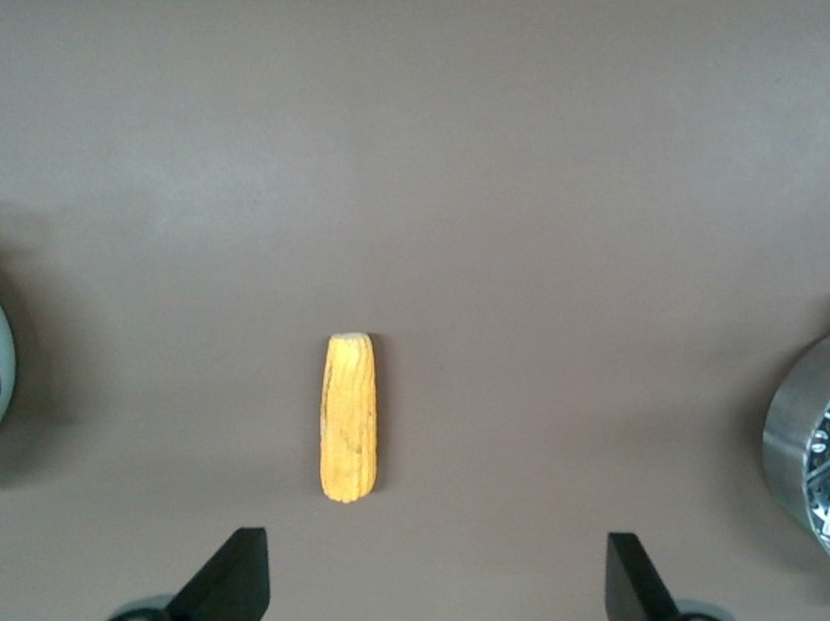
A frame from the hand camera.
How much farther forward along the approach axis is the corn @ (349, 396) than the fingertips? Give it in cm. 34.4 centimeters
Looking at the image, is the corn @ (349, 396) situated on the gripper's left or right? left
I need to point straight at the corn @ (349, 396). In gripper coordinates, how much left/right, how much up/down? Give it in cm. 10.2 centimeters left, 3.4 centimeters down
